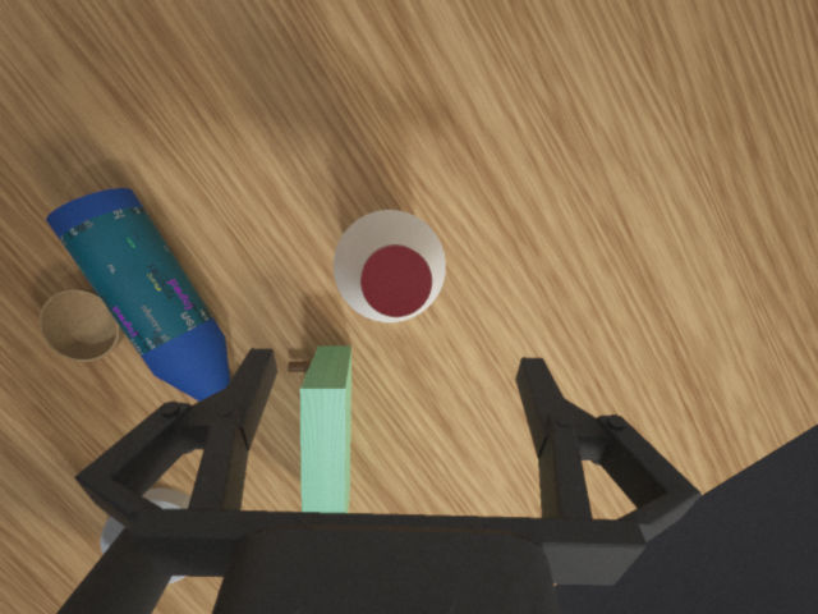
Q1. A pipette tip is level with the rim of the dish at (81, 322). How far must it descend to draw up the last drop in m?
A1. Approximately 0.019 m.

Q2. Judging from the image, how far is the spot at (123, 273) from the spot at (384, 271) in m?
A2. Approximately 0.225 m.

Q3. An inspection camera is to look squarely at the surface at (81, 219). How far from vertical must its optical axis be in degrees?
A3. Approximately 8 degrees.

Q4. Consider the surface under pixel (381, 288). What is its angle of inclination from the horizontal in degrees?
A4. Approximately 0 degrees.

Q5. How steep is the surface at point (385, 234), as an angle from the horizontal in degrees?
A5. Approximately 65 degrees.

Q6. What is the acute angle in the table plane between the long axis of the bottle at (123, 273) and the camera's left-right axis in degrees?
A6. Approximately 64 degrees.

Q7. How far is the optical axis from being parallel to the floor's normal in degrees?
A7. Approximately 13 degrees.

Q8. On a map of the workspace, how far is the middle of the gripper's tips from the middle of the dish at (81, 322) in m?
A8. Approximately 0.240 m.

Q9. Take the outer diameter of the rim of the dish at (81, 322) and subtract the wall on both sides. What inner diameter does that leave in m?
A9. Approximately 0.055 m.

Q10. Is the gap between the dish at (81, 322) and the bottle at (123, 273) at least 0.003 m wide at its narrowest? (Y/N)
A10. Y.

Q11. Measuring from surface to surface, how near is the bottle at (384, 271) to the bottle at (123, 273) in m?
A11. Approximately 0.116 m.

